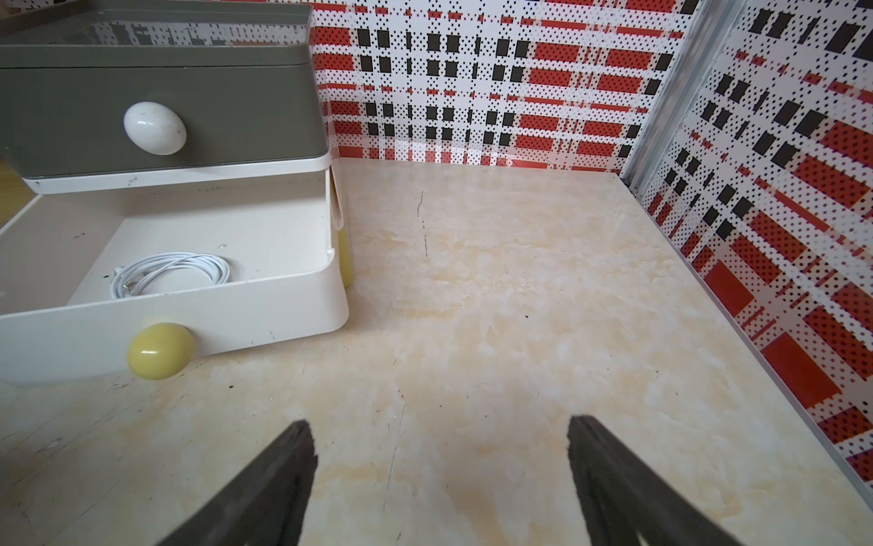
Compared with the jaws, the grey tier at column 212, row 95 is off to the left.
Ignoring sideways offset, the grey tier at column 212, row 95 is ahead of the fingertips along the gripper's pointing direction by 16.3 cm.
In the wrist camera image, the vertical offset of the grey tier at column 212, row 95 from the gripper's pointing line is 9.3 cm up.
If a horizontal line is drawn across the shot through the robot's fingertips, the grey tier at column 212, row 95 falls above it.
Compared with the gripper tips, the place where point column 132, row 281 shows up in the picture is higher.
